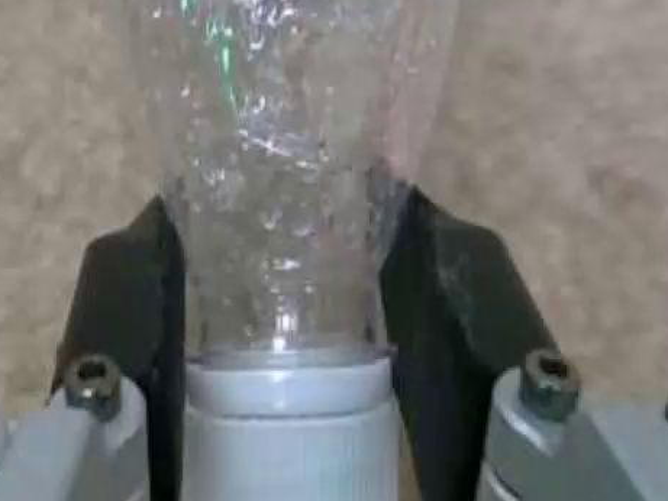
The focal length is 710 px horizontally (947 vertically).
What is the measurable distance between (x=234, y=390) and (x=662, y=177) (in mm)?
104

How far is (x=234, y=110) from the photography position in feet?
0.345

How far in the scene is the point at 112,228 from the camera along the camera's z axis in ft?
0.482

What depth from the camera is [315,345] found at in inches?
4.24

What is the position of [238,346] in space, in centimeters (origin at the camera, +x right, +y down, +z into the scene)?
(-1.5, 1.1, 10.7)

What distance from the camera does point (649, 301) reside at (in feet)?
0.508

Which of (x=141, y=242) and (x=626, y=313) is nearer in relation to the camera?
(x=141, y=242)

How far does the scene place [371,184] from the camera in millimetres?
112

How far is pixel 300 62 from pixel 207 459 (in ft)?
0.152

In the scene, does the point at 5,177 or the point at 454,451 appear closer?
the point at 454,451

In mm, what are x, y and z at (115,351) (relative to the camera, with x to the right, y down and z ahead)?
(-29, 10, 90)

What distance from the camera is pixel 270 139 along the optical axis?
0.106 metres

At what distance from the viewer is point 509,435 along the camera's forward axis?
9.0 centimetres

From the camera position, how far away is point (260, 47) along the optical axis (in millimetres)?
104

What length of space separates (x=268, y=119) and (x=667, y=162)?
3.78 inches
